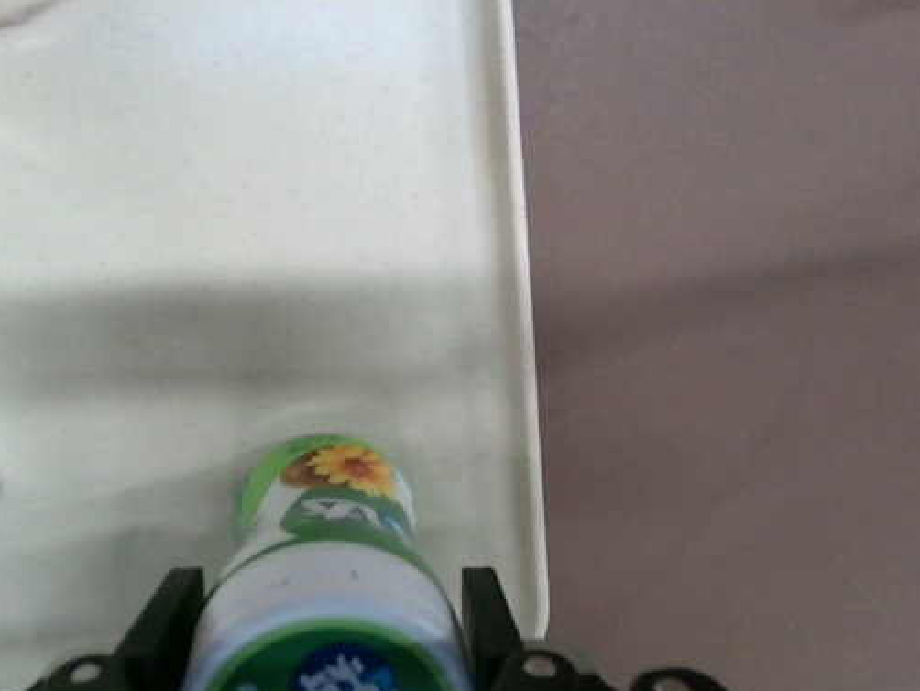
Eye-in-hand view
Question: How far does the hand have to reach forward to get level with the cream tray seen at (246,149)?
A) 3.6 centimeters B) 2.1 centimeters
Answer: A) 3.6 centimeters

Question: Tell me how far the end effector's fingertips are from the green gum.
A) 3.6 centimeters B) 1.9 centimeters
Answer: A) 3.6 centimeters

Question: Determine whether the cream tray is positioned to the right of the gripper in the frame.
A) Yes B) No
Answer: B) No

Question: Vertically, in the gripper's view, how far is the cream tray from the jaws' center line?
A) 10.0 centimeters down B) 10.0 centimeters up
Answer: B) 10.0 centimeters up

